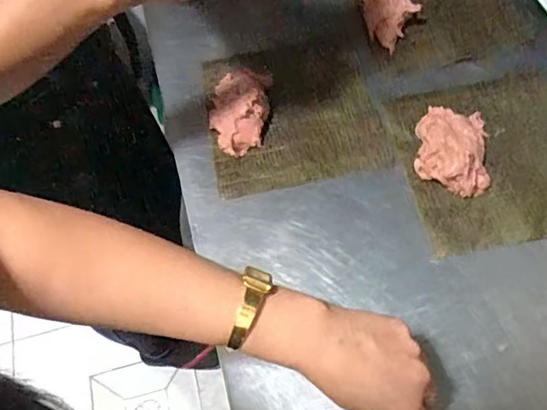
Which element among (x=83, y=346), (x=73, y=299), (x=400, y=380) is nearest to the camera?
(x=73, y=299)

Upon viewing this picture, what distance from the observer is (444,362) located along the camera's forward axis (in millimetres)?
453

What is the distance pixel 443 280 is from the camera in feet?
1.593

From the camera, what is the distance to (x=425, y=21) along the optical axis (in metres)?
0.627

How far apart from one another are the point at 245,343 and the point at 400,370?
0.352 ft

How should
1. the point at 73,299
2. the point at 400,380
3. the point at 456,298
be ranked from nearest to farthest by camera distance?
1. the point at 73,299
2. the point at 400,380
3. the point at 456,298

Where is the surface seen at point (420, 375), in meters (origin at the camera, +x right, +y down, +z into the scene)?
(0.101, 0.117, 0.366)

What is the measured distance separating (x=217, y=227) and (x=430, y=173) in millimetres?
219

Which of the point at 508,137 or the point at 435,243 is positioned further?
the point at 508,137

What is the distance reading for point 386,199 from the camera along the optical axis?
52.7cm

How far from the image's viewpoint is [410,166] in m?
0.546

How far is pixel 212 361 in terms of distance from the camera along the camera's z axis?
4.148 feet

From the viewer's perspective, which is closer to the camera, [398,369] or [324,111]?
[398,369]

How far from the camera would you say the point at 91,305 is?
1.008 feet

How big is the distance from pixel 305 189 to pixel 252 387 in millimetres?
198

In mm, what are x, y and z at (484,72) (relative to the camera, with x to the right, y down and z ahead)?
(243, -153, 614)

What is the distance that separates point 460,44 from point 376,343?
0.412 metres

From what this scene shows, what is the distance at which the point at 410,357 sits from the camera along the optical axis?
14.49 inches

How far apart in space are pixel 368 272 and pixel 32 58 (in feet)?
1.098

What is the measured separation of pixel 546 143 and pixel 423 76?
0.501ft

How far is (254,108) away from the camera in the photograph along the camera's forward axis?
0.561 m

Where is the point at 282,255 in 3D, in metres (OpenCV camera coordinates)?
(0.009, 0.048, 0.511)

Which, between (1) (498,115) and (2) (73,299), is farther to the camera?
(1) (498,115)
